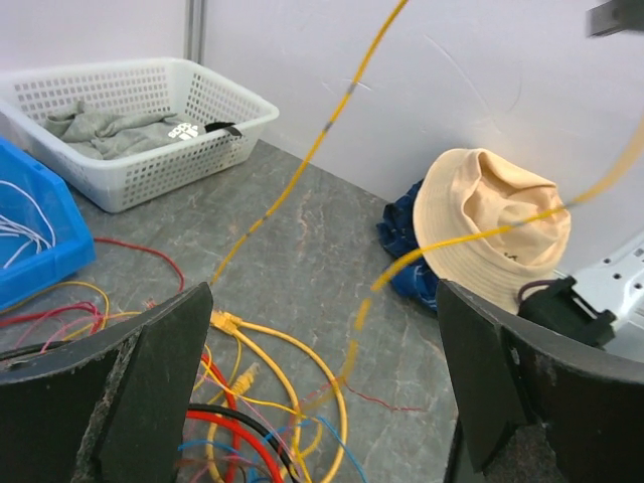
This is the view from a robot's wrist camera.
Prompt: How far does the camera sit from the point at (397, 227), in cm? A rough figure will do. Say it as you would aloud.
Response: sixty-two centimetres

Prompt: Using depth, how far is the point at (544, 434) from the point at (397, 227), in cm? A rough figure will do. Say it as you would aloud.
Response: fifty-five centimetres

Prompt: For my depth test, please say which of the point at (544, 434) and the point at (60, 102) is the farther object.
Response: the point at (60, 102)

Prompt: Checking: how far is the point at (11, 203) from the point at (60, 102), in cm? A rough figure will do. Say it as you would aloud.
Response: twenty-three centimetres

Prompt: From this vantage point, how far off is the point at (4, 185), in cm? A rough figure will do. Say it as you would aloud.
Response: forty-four centimetres

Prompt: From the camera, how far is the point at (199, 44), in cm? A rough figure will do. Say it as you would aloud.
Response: eighty centimetres

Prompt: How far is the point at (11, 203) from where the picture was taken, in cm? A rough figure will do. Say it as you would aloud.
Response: forty-five centimetres

